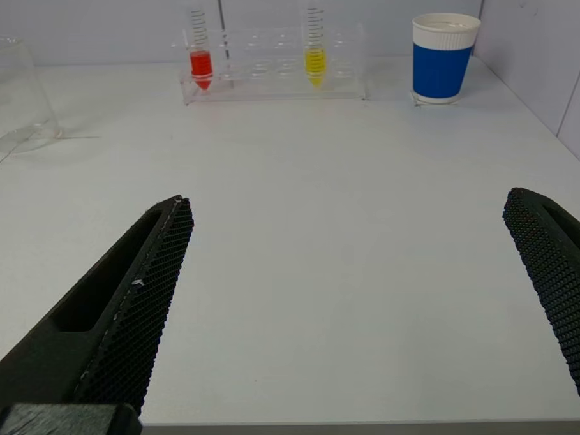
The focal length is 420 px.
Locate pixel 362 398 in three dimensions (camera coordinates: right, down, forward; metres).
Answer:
(0.039, 0.098, 0.221)

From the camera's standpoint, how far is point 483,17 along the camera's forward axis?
61.2 cm

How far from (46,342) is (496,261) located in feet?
0.96

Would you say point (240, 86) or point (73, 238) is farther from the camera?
point (240, 86)

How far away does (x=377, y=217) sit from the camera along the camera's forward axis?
344mm

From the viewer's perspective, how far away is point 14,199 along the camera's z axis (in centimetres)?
39.9

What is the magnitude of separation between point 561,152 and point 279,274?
323mm

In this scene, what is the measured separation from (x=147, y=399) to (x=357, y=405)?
11.5 cm

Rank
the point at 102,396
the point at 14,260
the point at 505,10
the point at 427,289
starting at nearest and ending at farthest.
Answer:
the point at 102,396 → the point at 427,289 → the point at 14,260 → the point at 505,10

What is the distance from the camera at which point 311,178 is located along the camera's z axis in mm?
396

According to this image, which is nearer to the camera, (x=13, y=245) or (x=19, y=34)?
(x=13, y=245)

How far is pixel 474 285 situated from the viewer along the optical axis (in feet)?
0.91

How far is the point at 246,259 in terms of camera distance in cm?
31.4

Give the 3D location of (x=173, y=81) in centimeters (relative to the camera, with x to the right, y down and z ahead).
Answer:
(-17.0, -19.9, 62.2)

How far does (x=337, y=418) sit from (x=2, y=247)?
299 millimetres

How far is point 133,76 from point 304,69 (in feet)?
0.91

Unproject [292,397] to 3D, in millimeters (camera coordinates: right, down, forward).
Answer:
(2, 98, 226)

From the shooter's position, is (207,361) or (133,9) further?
(133,9)

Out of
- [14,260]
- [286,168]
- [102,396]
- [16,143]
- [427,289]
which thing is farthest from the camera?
[16,143]

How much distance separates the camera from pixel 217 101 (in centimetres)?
55.5

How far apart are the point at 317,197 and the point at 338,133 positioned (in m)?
0.12

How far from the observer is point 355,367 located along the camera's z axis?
0.24 m

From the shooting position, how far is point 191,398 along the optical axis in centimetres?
23.0
